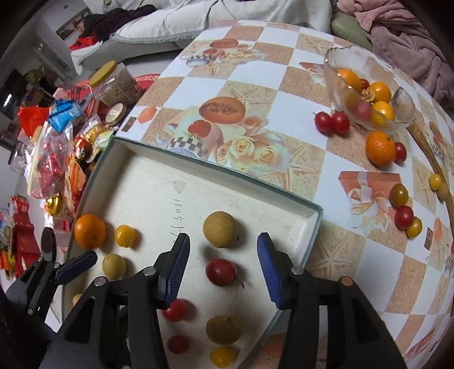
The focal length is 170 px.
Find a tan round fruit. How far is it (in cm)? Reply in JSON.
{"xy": [220, 226], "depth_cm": 11.9}
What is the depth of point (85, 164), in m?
0.344
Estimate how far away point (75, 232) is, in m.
0.130
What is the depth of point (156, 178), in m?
0.166
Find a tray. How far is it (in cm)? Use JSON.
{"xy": [149, 188], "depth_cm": 16.5}
